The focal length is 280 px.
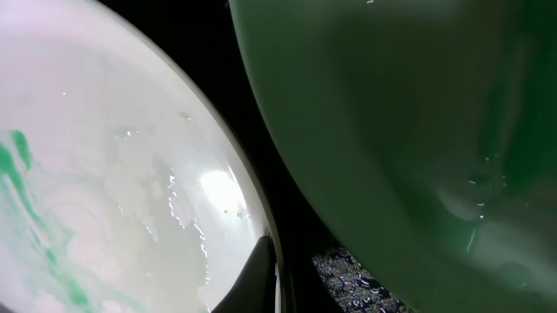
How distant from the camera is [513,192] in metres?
0.07

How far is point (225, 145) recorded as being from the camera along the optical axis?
0.10m

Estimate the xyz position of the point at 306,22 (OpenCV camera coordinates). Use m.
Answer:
(0.007, -0.031, 0.065)

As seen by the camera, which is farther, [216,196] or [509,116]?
[216,196]

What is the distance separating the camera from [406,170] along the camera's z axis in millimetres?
70

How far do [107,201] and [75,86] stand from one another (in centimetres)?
4.9

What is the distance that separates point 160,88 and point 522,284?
0.393 feet

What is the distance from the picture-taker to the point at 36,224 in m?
0.14

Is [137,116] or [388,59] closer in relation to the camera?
[388,59]

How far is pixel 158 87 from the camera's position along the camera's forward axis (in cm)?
9.7

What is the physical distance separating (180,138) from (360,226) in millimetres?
68

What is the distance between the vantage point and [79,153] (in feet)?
0.39

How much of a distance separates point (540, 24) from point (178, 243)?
0.414ft

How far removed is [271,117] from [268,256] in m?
0.04

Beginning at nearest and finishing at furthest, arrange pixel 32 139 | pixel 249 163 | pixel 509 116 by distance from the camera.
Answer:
pixel 509 116 → pixel 249 163 → pixel 32 139

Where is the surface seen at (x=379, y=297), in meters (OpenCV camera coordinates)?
(0.034, 0.047, 0.093)

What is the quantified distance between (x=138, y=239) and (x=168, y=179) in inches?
1.40

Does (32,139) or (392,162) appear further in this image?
(32,139)

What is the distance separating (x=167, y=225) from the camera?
0.12 metres

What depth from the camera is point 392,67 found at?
6.1cm

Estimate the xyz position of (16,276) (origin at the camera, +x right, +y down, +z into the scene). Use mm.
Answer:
(-146, 68, 158)

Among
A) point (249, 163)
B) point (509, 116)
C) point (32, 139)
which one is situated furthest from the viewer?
point (32, 139)

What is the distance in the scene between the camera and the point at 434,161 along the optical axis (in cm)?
6.8
